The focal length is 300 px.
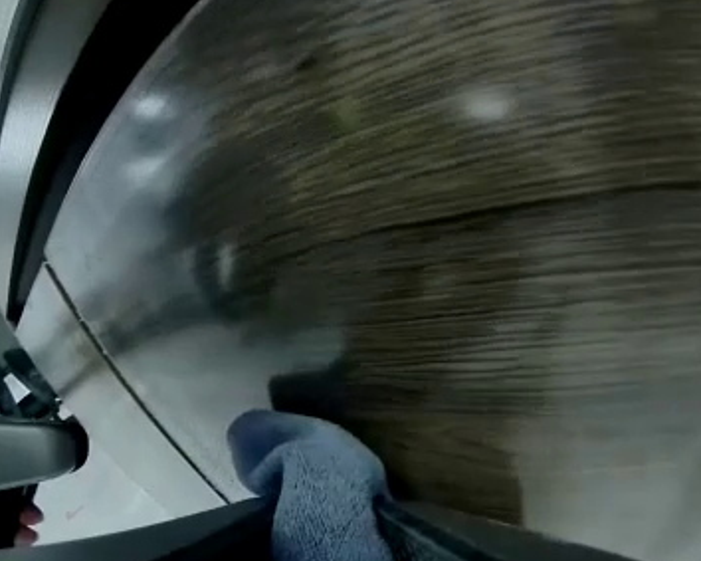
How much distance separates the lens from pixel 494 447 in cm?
8.1

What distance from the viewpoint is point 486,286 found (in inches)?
2.59

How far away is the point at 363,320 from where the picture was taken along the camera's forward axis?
8.2cm

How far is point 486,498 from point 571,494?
3.2cm

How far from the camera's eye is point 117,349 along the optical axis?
6.15 inches

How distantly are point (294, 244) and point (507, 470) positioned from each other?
0.329ft

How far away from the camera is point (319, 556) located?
0.186 ft

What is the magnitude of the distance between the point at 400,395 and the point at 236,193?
76 millimetres

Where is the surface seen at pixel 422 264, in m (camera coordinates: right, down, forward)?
(0.017, -0.004, 0.070)

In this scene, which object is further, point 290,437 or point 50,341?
point 50,341

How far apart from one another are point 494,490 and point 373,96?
0.415 ft

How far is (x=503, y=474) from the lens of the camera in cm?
8.3

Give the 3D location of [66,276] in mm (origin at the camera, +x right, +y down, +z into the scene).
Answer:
(-177, -12, 146)

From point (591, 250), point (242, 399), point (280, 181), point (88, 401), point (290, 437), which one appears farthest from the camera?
point (88, 401)

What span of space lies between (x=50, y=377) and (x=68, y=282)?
0.349 meters

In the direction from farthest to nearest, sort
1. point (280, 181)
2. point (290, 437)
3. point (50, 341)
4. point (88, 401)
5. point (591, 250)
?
point (88, 401) → point (50, 341) → point (290, 437) → point (280, 181) → point (591, 250)

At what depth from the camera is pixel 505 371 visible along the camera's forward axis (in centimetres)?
7.1

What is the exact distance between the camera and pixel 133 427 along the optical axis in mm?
220

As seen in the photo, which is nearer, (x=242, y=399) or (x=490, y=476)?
(x=490, y=476)

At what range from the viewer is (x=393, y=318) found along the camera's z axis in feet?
0.256

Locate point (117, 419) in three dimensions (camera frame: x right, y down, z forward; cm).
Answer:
(-24.2, 13.2, 23.4)

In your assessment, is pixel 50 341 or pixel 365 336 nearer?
pixel 365 336

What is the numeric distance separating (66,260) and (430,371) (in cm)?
20.2
